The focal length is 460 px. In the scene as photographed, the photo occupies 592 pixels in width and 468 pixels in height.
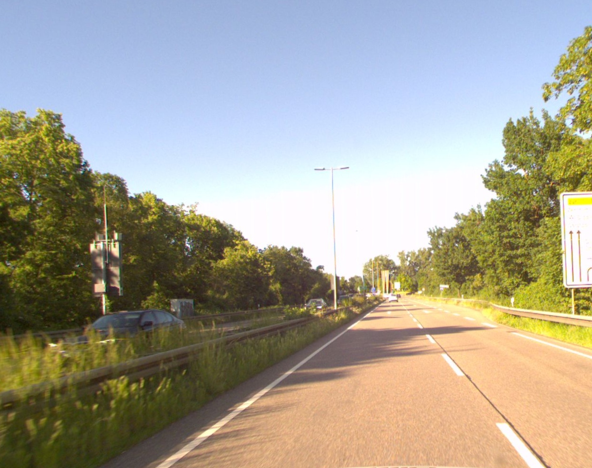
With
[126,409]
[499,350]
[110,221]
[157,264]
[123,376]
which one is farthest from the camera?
[157,264]

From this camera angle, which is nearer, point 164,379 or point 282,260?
point 164,379

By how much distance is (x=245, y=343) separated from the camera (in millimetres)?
10990

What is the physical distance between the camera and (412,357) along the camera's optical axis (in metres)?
10.4

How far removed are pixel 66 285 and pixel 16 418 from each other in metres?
28.6

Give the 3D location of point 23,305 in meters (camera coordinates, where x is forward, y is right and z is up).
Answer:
(26.17, -13.16, -3.74)

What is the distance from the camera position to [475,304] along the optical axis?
4197cm

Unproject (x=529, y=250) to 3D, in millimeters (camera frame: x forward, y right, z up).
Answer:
(29989, 16514, -957)

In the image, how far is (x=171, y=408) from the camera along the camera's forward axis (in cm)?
636

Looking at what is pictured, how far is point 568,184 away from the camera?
703 inches

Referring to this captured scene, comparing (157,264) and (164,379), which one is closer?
(164,379)

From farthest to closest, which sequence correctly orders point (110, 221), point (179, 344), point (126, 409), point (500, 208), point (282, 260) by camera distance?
point (282, 260), point (500, 208), point (110, 221), point (179, 344), point (126, 409)

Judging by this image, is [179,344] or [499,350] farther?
[499,350]

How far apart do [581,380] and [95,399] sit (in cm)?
698

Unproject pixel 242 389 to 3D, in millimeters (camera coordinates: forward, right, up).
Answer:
(7656, -816, -2529)

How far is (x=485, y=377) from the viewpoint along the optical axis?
7387 mm

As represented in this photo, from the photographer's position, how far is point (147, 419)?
19.1 ft

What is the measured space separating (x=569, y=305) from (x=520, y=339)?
4.65m

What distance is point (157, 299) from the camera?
3558 centimetres

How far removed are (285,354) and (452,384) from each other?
557cm

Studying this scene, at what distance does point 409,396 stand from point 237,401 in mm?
2520

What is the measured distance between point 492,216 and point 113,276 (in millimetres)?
25572

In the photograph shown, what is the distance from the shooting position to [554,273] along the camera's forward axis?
14433 mm
